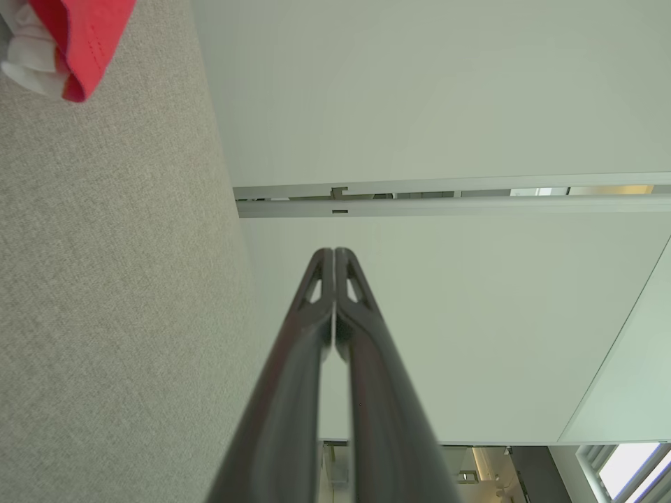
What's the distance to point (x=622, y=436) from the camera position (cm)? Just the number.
117.9
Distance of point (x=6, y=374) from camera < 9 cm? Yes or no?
No
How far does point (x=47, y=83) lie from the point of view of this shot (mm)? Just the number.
119
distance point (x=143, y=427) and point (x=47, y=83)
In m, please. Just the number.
0.220
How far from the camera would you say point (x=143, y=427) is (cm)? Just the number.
23.3
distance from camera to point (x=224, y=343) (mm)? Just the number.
375
